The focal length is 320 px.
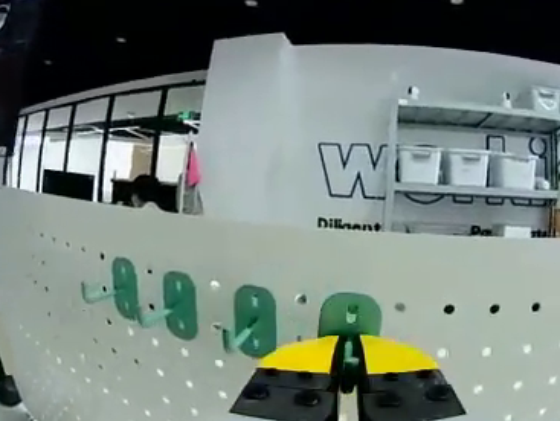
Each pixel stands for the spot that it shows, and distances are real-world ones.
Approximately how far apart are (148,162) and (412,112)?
10.512ft

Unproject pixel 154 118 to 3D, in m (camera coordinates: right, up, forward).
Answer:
(-1.686, 1.157, 3.912)

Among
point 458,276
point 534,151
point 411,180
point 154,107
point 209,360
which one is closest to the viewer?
point 458,276

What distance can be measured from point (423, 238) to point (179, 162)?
387.5 centimetres

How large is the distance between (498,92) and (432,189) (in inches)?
51.98

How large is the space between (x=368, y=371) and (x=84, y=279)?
229 millimetres

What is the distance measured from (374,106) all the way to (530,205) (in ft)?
5.229

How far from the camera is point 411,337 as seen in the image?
148 mm

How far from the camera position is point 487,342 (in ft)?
0.442

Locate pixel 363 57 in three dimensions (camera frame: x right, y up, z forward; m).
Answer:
(0.707, 1.364, 2.568)

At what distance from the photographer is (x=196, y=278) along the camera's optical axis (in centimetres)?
18.5

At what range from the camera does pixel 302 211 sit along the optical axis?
276.1 cm

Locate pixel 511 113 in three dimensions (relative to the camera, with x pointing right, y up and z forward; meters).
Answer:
(1.587, 0.666, 1.745)

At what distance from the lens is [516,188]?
68.44 inches

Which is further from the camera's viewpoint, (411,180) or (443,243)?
(411,180)

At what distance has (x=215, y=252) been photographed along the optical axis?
0.180 meters

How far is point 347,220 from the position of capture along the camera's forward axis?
2.654 meters

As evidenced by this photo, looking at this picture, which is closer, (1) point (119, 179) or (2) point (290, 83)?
(2) point (290, 83)

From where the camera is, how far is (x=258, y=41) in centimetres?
268.8

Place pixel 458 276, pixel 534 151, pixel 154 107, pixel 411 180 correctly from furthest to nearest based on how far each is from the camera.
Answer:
pixel 154 107
pixel 534 151
pixel 411 180
pixel 458 276

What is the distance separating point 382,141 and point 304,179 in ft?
2.415

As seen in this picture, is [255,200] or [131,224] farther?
[255,200]

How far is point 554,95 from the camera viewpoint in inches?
65.44
